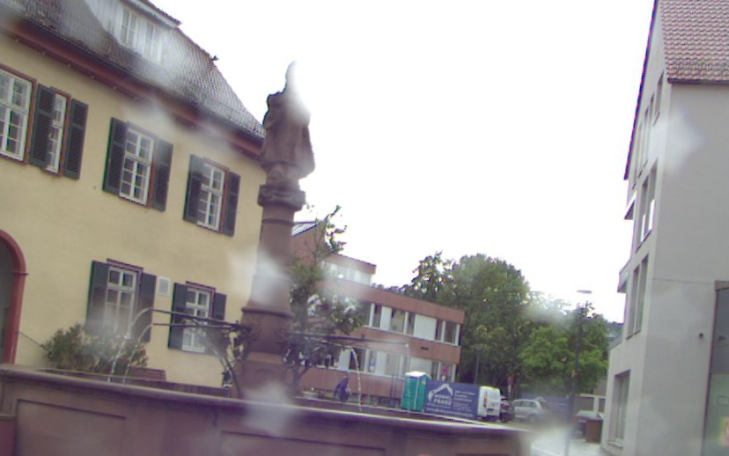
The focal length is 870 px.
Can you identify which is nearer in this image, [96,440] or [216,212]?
[96,440]

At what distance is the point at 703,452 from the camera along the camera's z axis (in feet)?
80.2

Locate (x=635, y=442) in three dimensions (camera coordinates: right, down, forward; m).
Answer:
(7.91, 6.06, 25.40)

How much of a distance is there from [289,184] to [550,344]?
5393 cm

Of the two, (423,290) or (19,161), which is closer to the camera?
(19,161)

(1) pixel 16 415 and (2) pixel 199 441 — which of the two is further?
(1) pixel 16 415

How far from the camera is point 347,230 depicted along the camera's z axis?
42575 mm

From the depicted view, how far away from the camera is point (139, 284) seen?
20.0 meters

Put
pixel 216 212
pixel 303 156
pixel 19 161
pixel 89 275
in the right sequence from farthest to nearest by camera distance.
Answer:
pixel 216 212
pixel 89 275
pixel 19 161
pixel 303 156

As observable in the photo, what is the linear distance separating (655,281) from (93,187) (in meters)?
16.0

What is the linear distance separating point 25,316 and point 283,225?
934cm

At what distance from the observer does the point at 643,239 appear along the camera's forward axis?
31.0 m

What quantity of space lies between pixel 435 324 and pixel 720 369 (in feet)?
141

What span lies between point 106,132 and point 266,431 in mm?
13541

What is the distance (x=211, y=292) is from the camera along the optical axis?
22.2m

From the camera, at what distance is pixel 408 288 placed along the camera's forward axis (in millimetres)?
77640

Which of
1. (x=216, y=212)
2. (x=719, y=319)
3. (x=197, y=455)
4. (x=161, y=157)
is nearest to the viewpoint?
(x=197, y=455)

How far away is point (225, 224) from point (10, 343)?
23.4 feet

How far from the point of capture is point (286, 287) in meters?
9.99

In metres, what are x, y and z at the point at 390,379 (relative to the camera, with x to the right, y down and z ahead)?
(1.88, 10.73, 63.03)

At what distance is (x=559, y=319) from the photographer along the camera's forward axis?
62.5 m

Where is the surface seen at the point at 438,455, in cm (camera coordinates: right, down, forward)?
(63, 188, 735)

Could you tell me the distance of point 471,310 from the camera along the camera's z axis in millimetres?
77552
